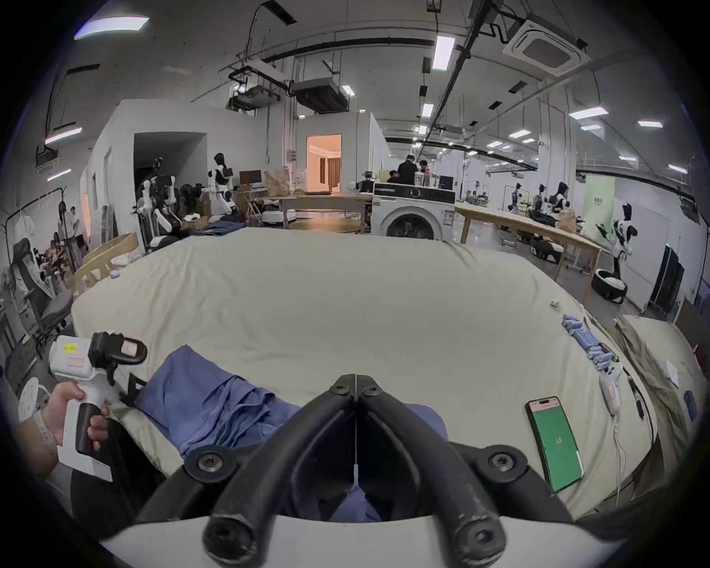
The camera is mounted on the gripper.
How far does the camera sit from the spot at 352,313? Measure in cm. Approx. 43.8 centimetres.
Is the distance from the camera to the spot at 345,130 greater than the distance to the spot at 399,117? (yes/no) No.
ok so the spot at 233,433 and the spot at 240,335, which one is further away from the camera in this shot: The spot at 240,335.
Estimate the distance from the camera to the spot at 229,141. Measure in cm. Approx. 391.9 centimetres.
